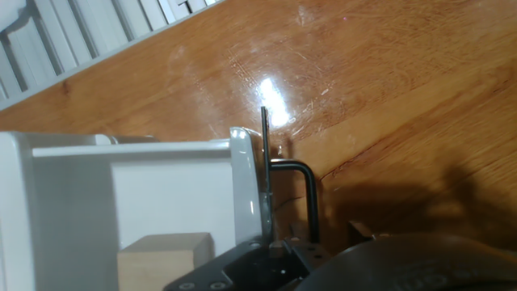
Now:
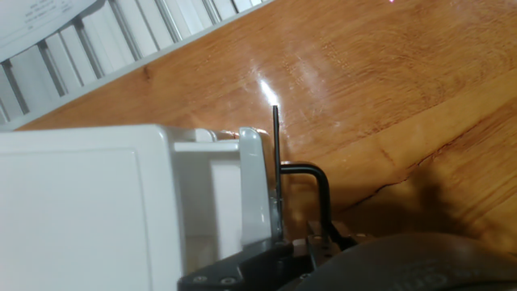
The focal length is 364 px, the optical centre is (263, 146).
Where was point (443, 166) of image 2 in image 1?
[344, 183]
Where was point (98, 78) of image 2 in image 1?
[23, 91]
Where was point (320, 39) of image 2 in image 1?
[229, 57]
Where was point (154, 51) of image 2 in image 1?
[74, 66]
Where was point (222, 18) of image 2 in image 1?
[137, 36]
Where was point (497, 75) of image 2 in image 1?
[398, 95]
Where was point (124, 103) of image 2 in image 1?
[45, 116]
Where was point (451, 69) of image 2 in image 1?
[353, 88]
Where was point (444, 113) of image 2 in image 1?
[346, 131]
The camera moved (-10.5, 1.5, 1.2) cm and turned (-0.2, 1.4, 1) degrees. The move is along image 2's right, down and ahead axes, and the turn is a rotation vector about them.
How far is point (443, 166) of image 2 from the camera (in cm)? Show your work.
In image 1: (344, 183)
Lens distortion: small
Corrected for the turn = (344, 183) rotated by (0.2, -1.4, -1) degrees = (335, 180)
Disparity in x = 335 − 443 = -108 px
Pixels from centre = 335 − 263 = 72 px
Depth = (focal length × move right − pixels from centre × move ahead) ÷ disparity = (364 × (-10.5) − 72 × 1.2) ÷ (-108) = (-3822 − 86.4) ÷ (-108) = -3908.4 ÷ (-108) = 36.2 cm
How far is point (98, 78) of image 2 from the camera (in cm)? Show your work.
In image 1: (23, 91)
Lens distortion: small
Corrected for the turn = (23, 91) rotated by (0.2, -1.4, -1) degrees = (9, 93)
Disparity in x = 9 − 98 = -89 px
Pixels from centre = 9 − 263 = -254 px
Depth = (focal length × move right − pixels from centre × move ahead) ÷ disparity = (364 × (-10.5) − (-254) × 1.2) ÷ (-89) = (-3822 − (-304.8)) ÷ (-89) = -3517.2 ÷ (-89) = 39.5 cm
